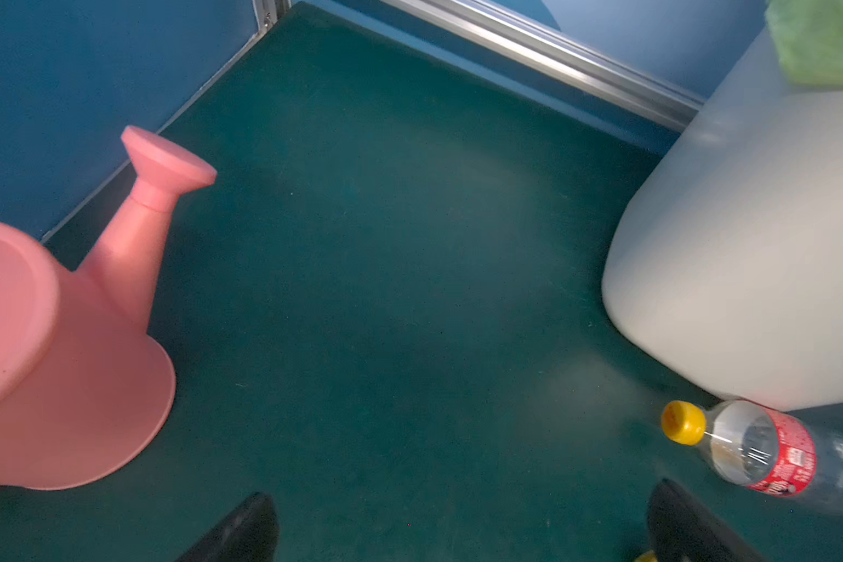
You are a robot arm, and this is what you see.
- fingertips to the pink watering can along approach axis (inches): 2.5
- lateral move to align with the pink watering can (inches): 6.6 left
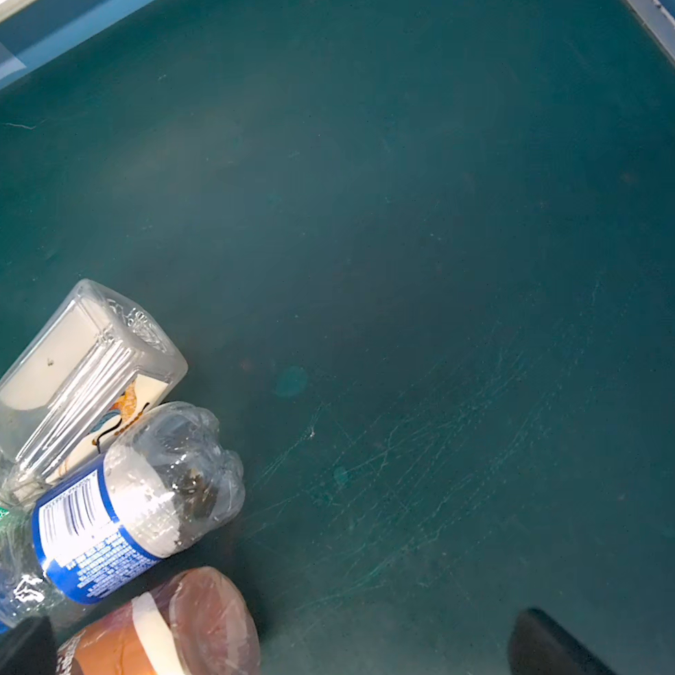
- fingertips to the blue-capped bottle at [158, 491] along approach axis (inches): 3.6
- lateral move to align with the blue-capped bottle at [158, 491] (inches): 1.8 left
